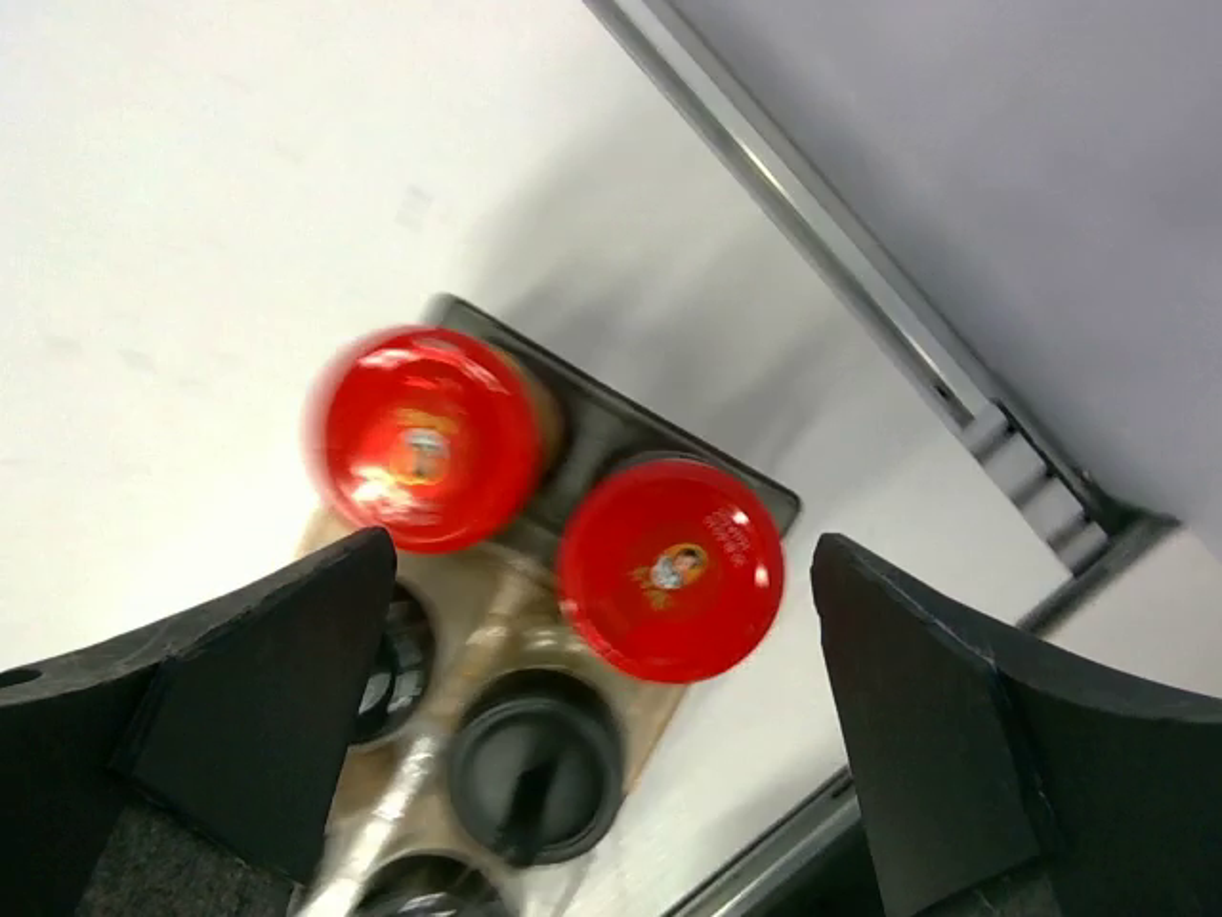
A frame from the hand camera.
- Does the red cap seen at (x=673, y=562) surpass 0.041 meters in width? Return JSON.
- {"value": true}
